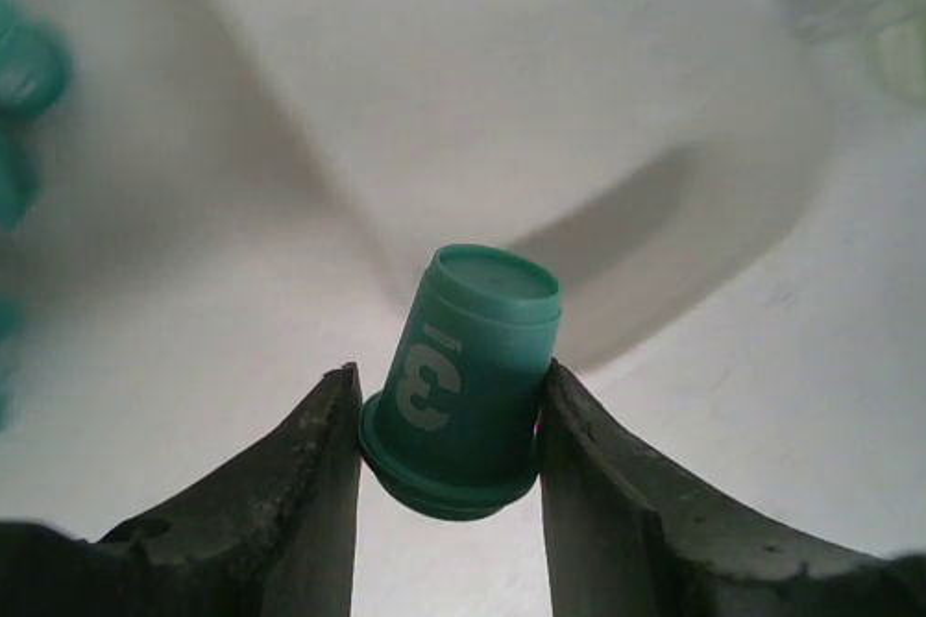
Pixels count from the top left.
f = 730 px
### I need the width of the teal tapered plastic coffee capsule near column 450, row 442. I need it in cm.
2.7 cm.

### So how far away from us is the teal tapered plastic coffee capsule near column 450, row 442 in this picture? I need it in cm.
12.4 cm.

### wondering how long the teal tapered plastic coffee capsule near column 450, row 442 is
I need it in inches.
2.0 in.

